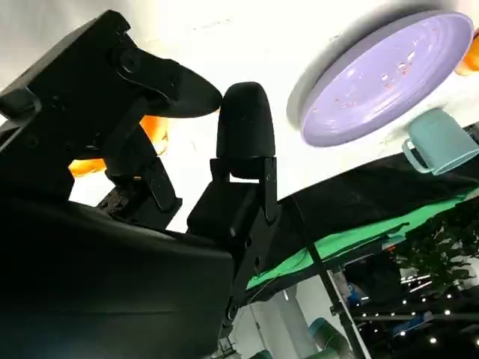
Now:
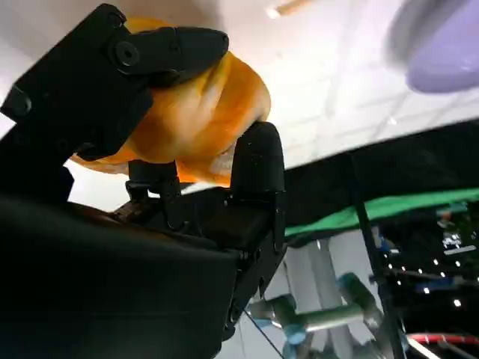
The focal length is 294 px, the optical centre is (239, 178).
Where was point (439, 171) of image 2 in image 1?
[367, 204]
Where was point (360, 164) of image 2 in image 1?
[305, 208]
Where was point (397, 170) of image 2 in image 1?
[335, 208]
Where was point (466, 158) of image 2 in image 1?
[384, 191]
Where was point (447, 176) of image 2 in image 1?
[374, 208]
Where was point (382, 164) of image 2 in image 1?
[323, 205]
